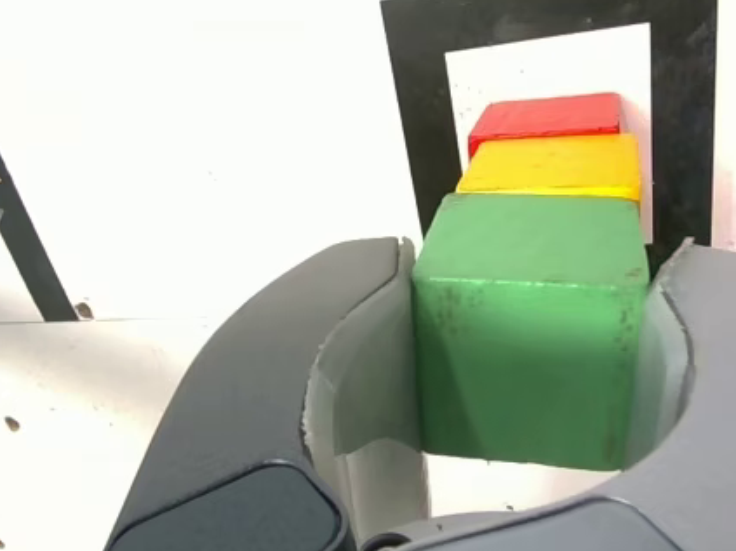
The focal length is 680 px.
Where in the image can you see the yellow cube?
[552, 167]

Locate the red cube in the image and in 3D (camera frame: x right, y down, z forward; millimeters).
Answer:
[545, 120], at (49, -43, 187)

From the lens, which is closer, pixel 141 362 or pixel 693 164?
pixel 693 164

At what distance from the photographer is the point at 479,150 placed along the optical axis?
17.3cm

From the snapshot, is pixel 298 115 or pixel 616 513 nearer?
pixel 616 513

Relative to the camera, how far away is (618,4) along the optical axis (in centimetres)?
19.6

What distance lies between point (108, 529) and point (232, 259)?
0.21 metres

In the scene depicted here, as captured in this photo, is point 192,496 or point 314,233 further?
point 314,233

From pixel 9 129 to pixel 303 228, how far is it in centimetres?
12.7

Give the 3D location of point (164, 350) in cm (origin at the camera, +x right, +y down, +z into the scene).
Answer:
(-9.2, 3.4, 31.2)

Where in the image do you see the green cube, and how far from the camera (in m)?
[531,346], 0.105 m

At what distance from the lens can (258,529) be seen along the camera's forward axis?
0.07 metres

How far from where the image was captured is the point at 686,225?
21.7 cm

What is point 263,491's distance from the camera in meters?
0.07

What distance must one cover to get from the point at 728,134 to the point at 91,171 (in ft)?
0.76

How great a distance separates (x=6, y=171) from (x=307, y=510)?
0.27 metres

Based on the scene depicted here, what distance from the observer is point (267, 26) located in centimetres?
23.1

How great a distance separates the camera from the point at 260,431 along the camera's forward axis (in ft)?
0.26

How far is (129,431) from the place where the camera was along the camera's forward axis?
0.35m

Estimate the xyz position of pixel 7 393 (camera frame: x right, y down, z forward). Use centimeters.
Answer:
(-18.6, 6.2, 36.0)
